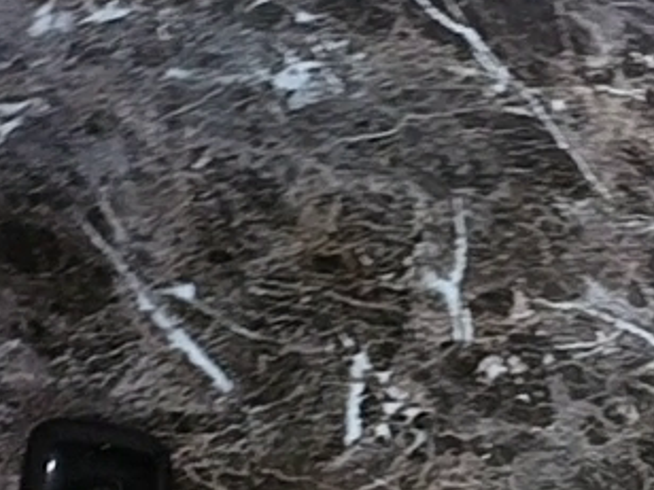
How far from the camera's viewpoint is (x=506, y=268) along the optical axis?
34.7 cm

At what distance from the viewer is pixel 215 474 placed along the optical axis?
26.7 centimetres

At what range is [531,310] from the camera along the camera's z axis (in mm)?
346

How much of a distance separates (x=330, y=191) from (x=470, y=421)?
0.120m

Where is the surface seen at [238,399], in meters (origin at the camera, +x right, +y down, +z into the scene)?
(-0.035, 0.060, 0.279)

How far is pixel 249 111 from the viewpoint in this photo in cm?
31.3

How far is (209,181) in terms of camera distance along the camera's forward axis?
0.975 feet

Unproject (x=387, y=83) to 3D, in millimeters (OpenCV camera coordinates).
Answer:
(29, -78, 348)

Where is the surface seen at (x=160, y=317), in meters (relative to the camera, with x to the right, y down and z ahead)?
(-0.064, 0.028, 0.275)

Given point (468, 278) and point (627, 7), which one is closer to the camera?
point (468, 278)

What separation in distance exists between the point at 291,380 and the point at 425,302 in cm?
7.3

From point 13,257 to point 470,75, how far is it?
0.243 m

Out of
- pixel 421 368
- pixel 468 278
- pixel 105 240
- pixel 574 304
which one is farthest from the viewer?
pixel 574 304

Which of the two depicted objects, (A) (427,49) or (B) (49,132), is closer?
(B) (49,132)

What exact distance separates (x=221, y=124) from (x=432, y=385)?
5.68 inches

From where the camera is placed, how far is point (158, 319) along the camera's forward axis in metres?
0.274

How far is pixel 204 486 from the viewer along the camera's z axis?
264mm

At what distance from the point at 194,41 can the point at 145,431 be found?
0.167m

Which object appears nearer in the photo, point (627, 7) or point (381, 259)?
point (381, 259)

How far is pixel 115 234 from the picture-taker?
276 millimetres

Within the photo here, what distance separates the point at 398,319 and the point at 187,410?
0.100 meters

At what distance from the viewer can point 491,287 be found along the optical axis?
0.341 metres

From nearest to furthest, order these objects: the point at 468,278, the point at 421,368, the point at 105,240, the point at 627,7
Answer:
the point at 105,240 < the point at 421,368 < the point at 468,278 < the point at 627,7
